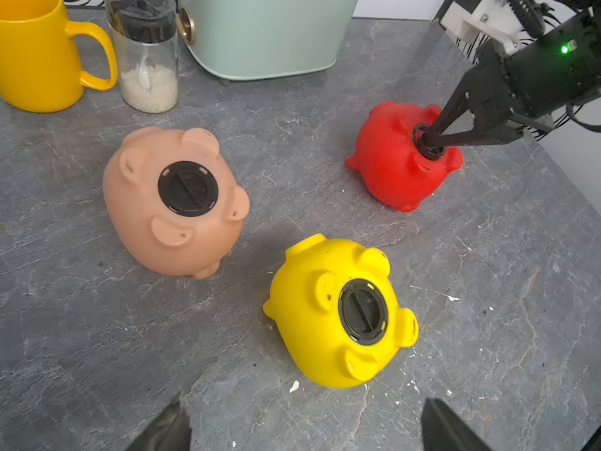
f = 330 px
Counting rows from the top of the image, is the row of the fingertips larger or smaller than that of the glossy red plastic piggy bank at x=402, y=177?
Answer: larger
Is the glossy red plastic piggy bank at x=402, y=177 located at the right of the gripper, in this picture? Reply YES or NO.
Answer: YES
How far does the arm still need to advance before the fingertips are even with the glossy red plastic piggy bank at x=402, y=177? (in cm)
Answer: 28.8 cm
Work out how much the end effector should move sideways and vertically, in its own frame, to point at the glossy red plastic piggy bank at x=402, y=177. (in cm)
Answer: 11.1 cm to the right, then 3.0 cm down
